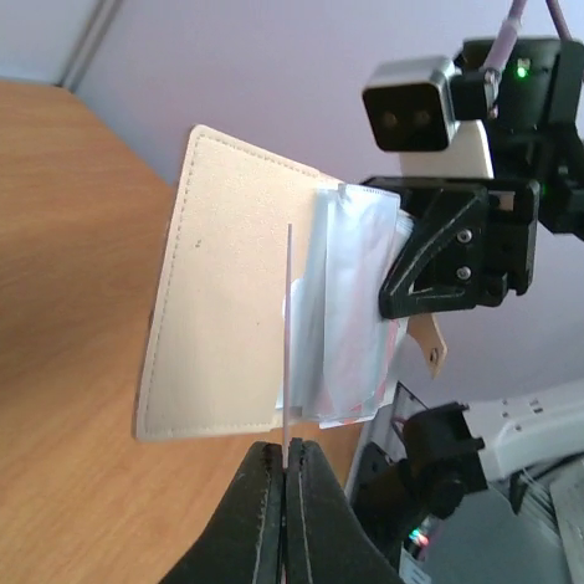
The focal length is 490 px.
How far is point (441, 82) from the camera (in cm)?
22.7
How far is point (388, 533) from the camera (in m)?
0.50
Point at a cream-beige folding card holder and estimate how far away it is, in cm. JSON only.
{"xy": [211, 375], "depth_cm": 16.6}
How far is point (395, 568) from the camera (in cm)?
49.9
